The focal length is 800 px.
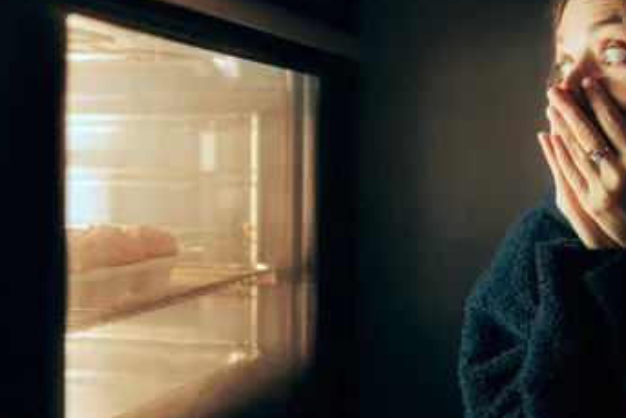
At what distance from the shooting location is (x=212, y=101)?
43.3 inches

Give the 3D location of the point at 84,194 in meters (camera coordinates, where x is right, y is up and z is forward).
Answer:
(-0.31, 0.02, 1.14)

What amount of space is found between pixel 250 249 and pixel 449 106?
403mm

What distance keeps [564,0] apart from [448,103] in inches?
10.9

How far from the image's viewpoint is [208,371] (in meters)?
1.09

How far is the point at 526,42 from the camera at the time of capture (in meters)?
1.26

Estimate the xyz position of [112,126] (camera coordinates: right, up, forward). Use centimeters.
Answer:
(-26, 11, 107)

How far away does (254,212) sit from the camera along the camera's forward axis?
1.18 meters

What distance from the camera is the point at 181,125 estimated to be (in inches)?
44.2

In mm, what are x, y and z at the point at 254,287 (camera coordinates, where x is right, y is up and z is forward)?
(-85, -115, 1194)

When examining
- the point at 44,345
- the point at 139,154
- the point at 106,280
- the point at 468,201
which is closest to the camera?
the point at 44,345

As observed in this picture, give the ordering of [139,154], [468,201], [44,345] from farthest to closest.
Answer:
[468,201]
[139,154]
[44,345]

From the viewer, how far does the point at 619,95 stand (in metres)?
0.97

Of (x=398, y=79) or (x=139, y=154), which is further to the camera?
(x=398, y=79)

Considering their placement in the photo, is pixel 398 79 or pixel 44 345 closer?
pixel 44 345

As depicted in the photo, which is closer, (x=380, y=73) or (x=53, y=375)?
(x=53, y=375)

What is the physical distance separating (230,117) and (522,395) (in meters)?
0.54

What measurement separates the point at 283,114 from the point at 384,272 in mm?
357

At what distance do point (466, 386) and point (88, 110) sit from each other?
61 cm

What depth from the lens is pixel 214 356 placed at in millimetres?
1151

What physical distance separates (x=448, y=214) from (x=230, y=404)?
19.4 inches

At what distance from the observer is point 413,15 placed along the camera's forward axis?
1.31 m

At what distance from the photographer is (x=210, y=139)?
3.84ft
